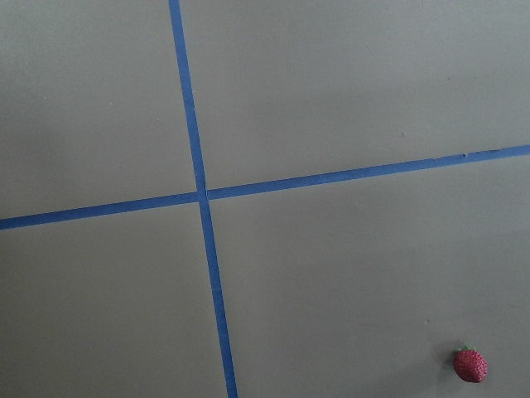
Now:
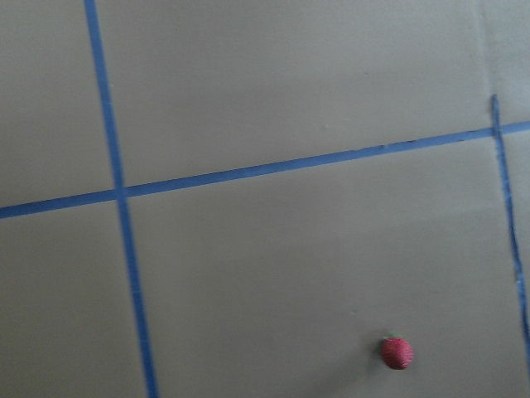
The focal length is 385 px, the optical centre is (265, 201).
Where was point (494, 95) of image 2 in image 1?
out of view
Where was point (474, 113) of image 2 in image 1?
out of view
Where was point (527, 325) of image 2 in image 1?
out of view
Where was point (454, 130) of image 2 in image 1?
out of view
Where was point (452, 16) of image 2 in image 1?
out of view
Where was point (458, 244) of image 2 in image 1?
out of view
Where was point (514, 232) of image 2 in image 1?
out of view
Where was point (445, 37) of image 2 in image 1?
out of view
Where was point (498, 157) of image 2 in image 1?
out of view
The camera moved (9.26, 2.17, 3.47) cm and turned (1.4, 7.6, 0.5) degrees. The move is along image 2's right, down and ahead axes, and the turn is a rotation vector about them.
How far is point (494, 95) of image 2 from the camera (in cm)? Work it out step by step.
In image 1: out of view, so can't triangulate
Depth by eye ~ 40.9 cm
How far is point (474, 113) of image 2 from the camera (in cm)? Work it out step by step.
In image 1: out of view, so can't triangulate
Depth by eye ~ 40.5 cm
